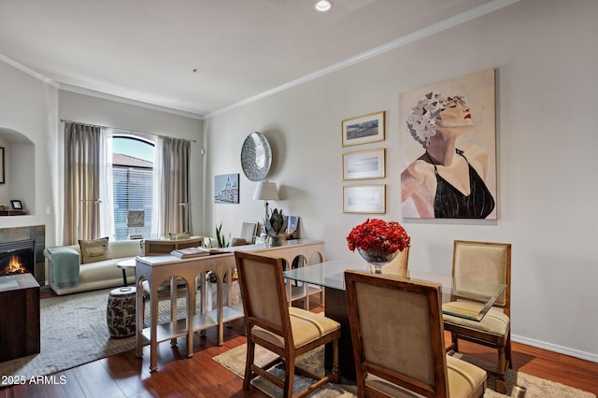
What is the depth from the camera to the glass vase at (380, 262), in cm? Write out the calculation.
Edges: (356, 249), (399, 252)
Physical size across the line of sight ≈ 30.0 cm
Size in the image = sqrt((399 - 356)^2 + (252 - 249)^2) = 43 px
Focal length ≈ 320 px
Distance = focal length * physical size / size in the image = 320 * 30.0 / 43 = 223.3 cm
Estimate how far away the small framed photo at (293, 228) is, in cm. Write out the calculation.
Edges: (293, 215), (293, 238)
Physical size across the line of sight ≈ 34.1 cm
Size in the image = 238 - 215 = 23 px
Distance = focal length * physical size / size in the image = 320 * 34.1 / 23 = 474.4 cm
